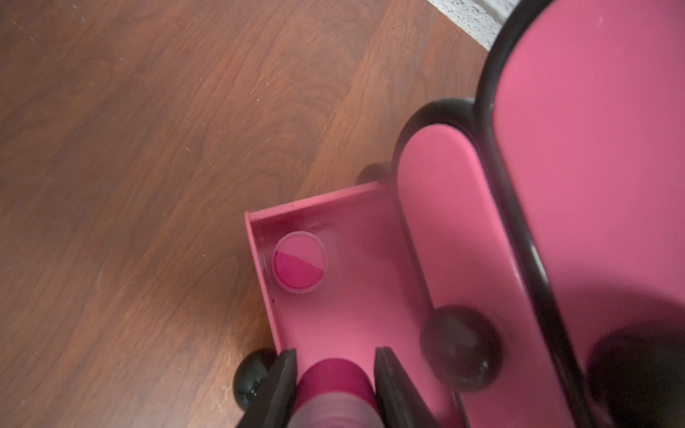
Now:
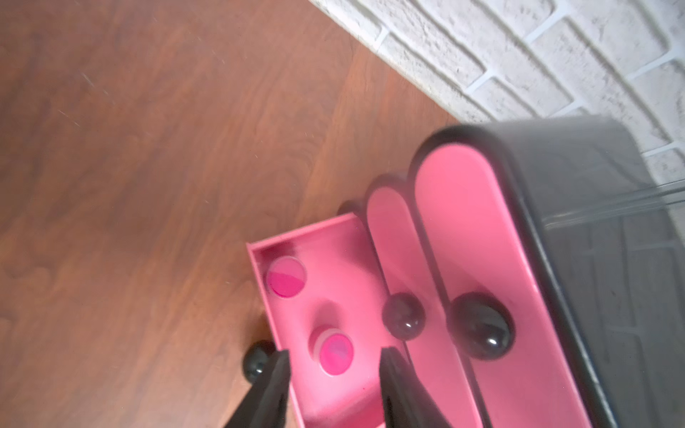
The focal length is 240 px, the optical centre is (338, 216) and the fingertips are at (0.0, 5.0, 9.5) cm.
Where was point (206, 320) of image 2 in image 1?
[169, 303]
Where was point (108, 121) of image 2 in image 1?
[73, 40]
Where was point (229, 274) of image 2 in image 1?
[208, 244]
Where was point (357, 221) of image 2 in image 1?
[385, 192]
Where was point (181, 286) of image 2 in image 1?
[141, 252]
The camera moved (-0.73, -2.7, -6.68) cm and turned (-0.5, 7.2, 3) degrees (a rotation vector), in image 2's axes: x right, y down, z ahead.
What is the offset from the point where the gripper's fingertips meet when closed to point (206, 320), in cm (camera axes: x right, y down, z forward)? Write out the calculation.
In image 1: (169, 303)
Lens distortion: small
Without the rotation = (169, 303) rotated by (0.5, -7.2, -3) degrees = (125, 320)
Shift in x = 125 - 206 = -81 px
Pixels from centre = 125 - 338 = -213 px
Depth = (focal length * move right - pixels from centre * move ahead) / shift = (240 * (-0.73) - (-213) * (-6.68)) / (-81) = (-175.2 - 1422.84) / (-81) = -1598.04 / (-81) = 19.7 cm
Right of the camera: about -10.8 cm
Down from the camera: about 8.1 cm
From the fingertips = (right, down, depth) - fingertips = (-10.8, 8.1, 19.7) - (0.0, 5.0, 9.5) = (-10.8, 3.1, 10.2) cm
Between the fingers? no
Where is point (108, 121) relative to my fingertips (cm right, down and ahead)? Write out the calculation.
In image 1: (73, 40)
Lens distortion: small
Without the rotation = (73, 40) rotated by (0.5, -7.2, -3) degrees = (-19, 23)
Shift in x = -19 - 108 = -127 px
Pixels from centre = -19 - 338 = -357 px
Depth = (focal length * move right - pixels from centre * move ahead) / shift = (240 * (-0.73) - (-357) * (-6.68)) / (-127) = (-175.2 - 2384.76) / (-127) = -2559.96 / (-127) = 20.2 cm
Right of the camera: about -19.4 cm
Down from the camera: about -7.6 cm
From the fingertips = (right, down, depth) - fingertips = (-19.4, -7.6, 20.2) - (0.0, 5.0, 9.5) = (-19.4, -12.6, 10.7) cm
Between the fingers? no
